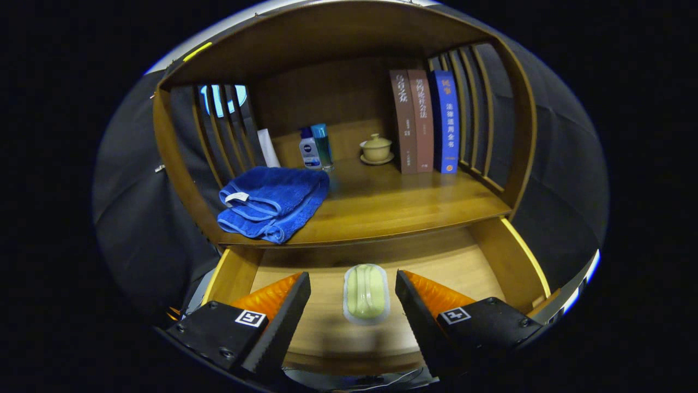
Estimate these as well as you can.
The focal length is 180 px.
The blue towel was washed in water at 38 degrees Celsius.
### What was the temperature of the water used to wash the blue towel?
38 degrees Celsius

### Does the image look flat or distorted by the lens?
Distorted, with a strong fisheye curve

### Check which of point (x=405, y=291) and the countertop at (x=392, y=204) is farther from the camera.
The countertop at (x=392, y=204)

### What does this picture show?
A fisheye view of a wooden shelf holding a blue towel, bottles, a lidded cup and books, with an open drawer below containing a pale green object between two gripper fingers.

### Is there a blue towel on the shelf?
Yes, there is.

